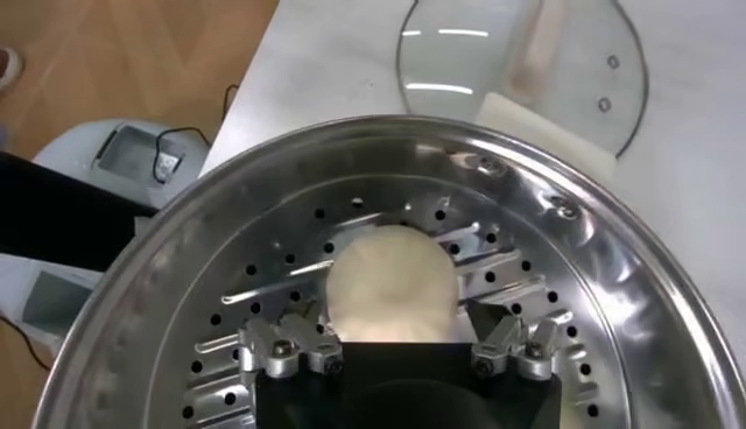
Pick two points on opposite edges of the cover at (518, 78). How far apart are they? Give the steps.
True size ≈ 28.8 cm
Opposite edges: (398, 78), (647, 78)
Apparent size = 647 − 398 = 249 px
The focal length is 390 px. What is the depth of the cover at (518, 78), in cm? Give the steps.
Depth = focal length × true size ÷ apparent size = 390 × 28.8 ÷ 249 = 45.1 cm
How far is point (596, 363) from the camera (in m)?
0.23
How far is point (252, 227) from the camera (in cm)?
24.1
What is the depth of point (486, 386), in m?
0.14
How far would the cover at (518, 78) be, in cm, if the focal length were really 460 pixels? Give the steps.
Depth = focal length × true size ÷ apparent size = 460 × 28.8 ÷ 249 = 53.2 cm
